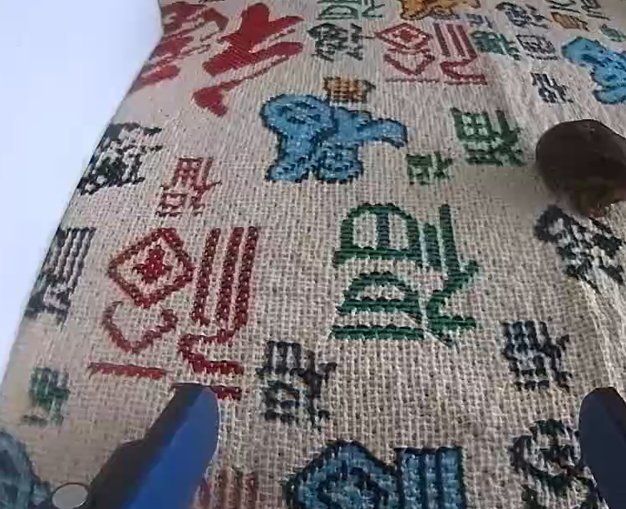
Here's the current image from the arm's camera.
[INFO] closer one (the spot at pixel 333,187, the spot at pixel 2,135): The spot at pixel 2,135.
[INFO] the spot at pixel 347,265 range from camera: 162 mm.
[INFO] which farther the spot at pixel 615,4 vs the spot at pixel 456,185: The spot at pixel 615,4.
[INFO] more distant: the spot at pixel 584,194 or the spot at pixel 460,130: The spot at pixel 460,130.
